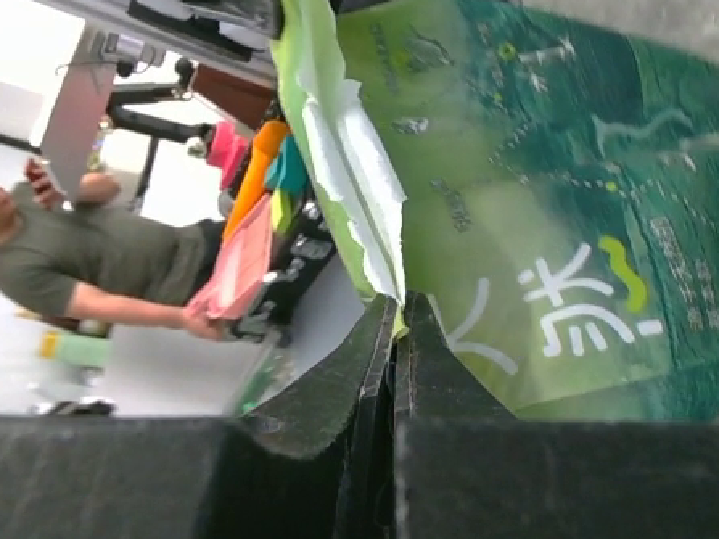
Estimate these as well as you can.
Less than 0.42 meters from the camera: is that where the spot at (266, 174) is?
no
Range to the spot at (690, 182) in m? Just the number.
0.174
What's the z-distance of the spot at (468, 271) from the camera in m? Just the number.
0.172
